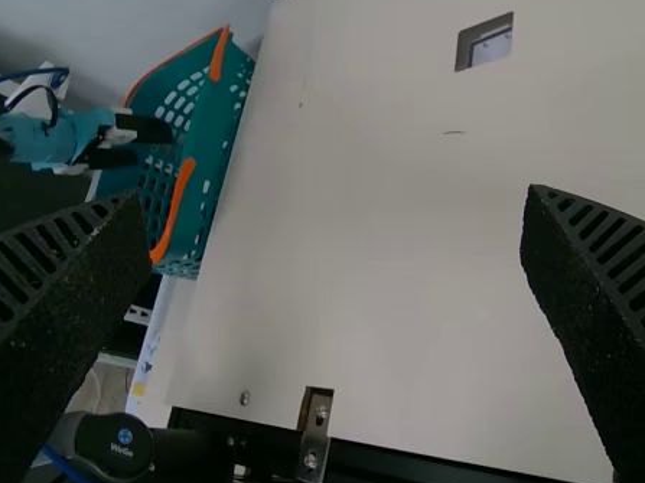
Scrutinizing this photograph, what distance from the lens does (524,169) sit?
1.502ft

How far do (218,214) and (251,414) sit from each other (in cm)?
28.9

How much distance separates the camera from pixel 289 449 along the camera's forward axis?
0.548m

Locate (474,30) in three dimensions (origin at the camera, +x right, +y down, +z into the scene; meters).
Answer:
(0.153, -0.213, 0.552)

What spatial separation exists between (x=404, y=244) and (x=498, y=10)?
251 mm

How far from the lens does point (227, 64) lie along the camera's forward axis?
32.90 inches

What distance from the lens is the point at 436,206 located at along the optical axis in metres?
0.512

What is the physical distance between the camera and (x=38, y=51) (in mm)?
1257

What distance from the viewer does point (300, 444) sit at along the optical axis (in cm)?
53.7

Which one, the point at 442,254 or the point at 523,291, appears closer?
the point at 523,291

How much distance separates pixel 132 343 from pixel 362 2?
3.871ft

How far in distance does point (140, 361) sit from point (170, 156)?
56.2 cm

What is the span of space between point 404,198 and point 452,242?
7.8 centimetres

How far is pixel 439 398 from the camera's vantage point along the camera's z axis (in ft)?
1.467

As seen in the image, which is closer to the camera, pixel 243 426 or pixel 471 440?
pixel 471 440

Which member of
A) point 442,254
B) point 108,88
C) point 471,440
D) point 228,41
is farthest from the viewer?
point 108,88

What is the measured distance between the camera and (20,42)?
123.7cm

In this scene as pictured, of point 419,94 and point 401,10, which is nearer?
point 419,94

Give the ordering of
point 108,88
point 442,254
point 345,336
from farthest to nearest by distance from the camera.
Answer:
point 108,88 > point 345,336 > point 442,254

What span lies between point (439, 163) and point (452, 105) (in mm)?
62

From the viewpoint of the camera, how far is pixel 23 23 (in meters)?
1.167

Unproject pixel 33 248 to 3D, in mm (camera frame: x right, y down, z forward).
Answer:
(-48, 1, 99)

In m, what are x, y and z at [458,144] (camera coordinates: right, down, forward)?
(0.127, -0.090, 0.517)
